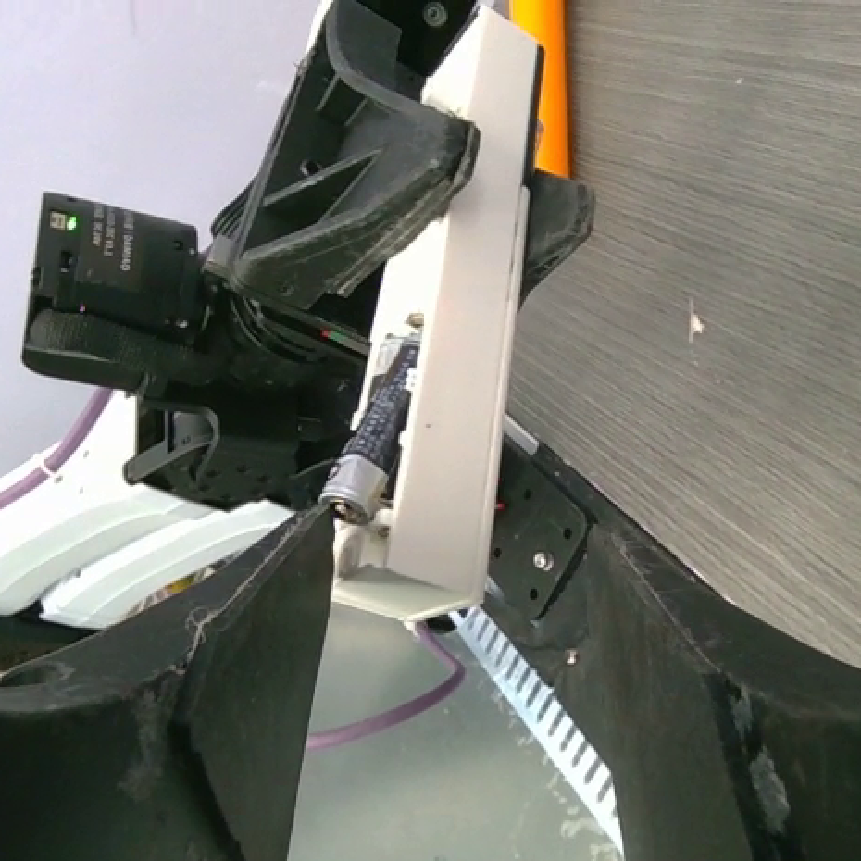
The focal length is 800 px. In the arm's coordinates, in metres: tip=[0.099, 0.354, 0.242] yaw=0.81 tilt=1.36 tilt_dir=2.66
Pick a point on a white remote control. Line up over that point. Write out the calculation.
White remote control: pixel (461, 408)
Going straight down, the gripper lands at: (456, 537)
Error right in the image: about 0.002 m
Error up in the image: about 0.025 m
Image right, in the arm's axes = (cos(yaw), sin(yaw)) = (cos(0.81), sin(0.81)) = (0.689, 0.724)
Image up, in the arm's axes = (-sin(yaw), cos(yaw)) = (-0.724, 0.689)
Move = error right * image right + error up * image up = 0.002 * (0.689, 0.724) + 0.025 * (-0.724, 0.689) = (-0.017, 0.019) m
Target = tip + move = (0.099, 0.354) + (-0.017, 0.019) = (0.082, 0.373) m
Length of the move = sqrt((-0.017)^2 + 0.019^2) = 0.025 m
Lined up before the move (within 0.02 m)? 0.025 >= 0.02, so no
